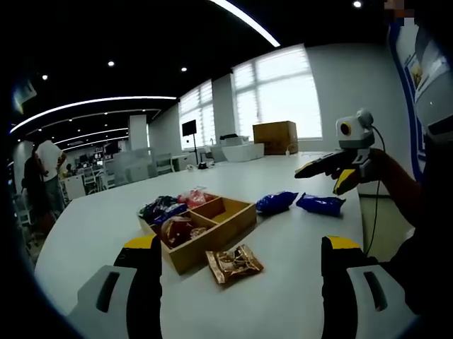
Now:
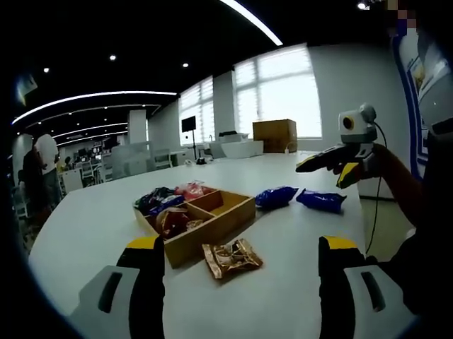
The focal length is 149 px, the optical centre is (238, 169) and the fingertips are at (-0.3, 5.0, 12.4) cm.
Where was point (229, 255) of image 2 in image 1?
[232, 261]
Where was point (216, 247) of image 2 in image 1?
[219, 253]
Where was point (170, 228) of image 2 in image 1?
[175, 236]
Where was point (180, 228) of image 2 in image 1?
[185, 236]
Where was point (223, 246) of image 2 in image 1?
[226, 252]
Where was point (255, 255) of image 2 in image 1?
[256, 260]
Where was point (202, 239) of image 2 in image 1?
[205, 247]
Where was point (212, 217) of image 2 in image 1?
[215, 224]
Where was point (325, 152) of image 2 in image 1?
[323, 158]
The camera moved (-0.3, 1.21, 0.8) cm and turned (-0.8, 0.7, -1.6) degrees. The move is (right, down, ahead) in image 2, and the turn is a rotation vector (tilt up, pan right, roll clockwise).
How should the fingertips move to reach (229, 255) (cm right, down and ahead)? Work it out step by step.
In image 1: (232, 261)
Lens distortion: too large to triangulate
Depth by eye: about 18.0 cm
Right of the camera: about -1.2 cm
Down from the camera: about 11.8 cm
From the fingertips = (right, down, depth) - fingertips = (-1.2, 11.8, 18.0) - (-0.3, 5.0, 12.4) = (-0.9, 6.8, 5.6) cm
Would closing now pinch that exact spot? no
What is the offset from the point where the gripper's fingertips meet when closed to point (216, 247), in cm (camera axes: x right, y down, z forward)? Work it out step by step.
In image 1: (219, 253)
Lens distortion: too large to triangulate
Depth by eye: about 19.1 cm
Right of the camera: about -3.1 cm
Down from the camera: about 11.2 cm
From the fingertips = (right, down, depth) - fingertips = (-3.1, 11.2, 19.1) - (-0.3, 5.0, 12.4) = (-2.8, 6.2, 6.7) cm
Would closing now pinch that exact spot? no
